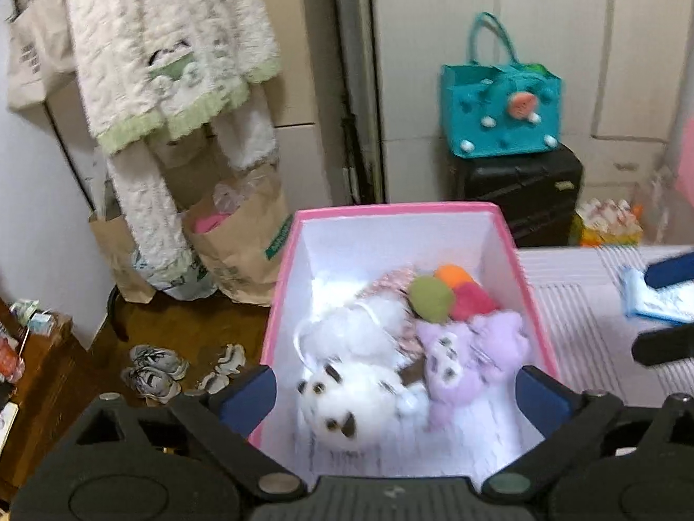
Turning the picture 90 degrees clockwise into portrait, which half would hold the teal felt handbag, the bottom or top? Answer: bottom
For someone looking through this camera's viewfinder, is the teal felt handbag on their left or right? Answer: right
Pushing the orange ball at (453, 274) rightward: does that bring it nearer the image centre? Answer: no
Would the green ball at (429, 296) need a longer hook than the teal felt handbag to pull it in to the camera? Answer: no
Were the photo reflected across its vertical midline, where would the orange ball at (453, 274) end up, left or right? Answer: left
To bring the camera into contact with one of the green ball at (429, 296) or the teal felt handbag, which needs less travel? Answer: the green ball
